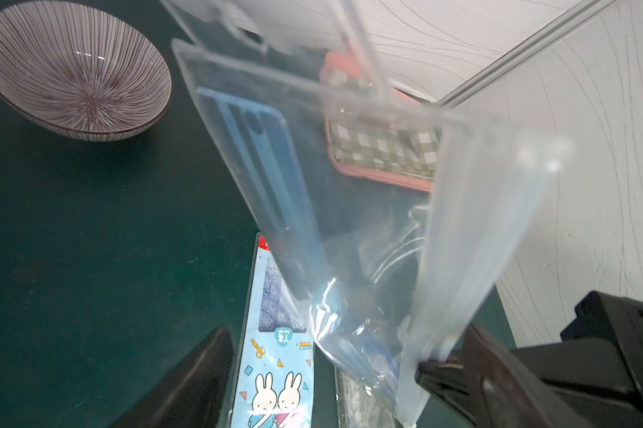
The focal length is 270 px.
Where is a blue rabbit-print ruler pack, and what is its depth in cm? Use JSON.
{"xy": [270, 414], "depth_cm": 25.6}
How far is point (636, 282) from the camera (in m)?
0.491
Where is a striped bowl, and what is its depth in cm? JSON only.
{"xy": [78, 72], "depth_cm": 23.8}
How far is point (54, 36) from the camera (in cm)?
21.9
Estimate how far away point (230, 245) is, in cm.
29.1
